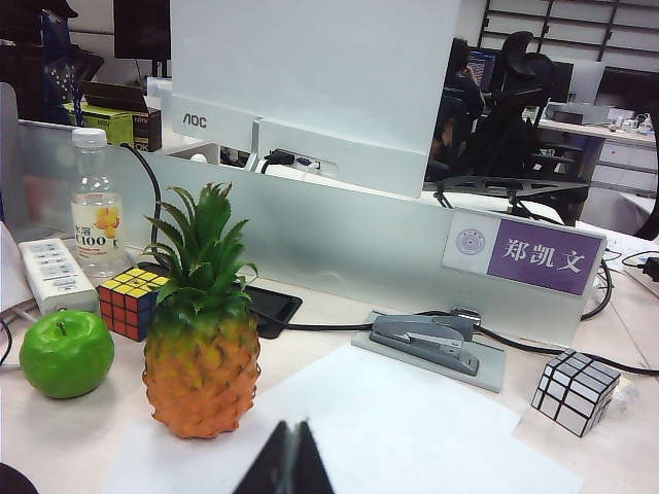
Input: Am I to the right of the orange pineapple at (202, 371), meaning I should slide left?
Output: Yes.
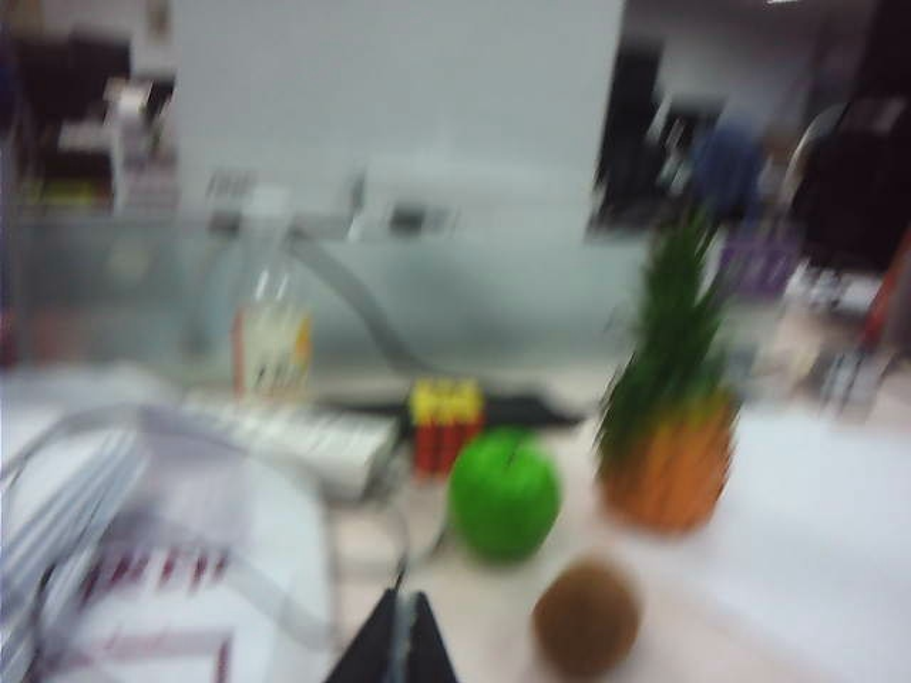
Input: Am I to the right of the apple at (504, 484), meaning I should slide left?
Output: No.
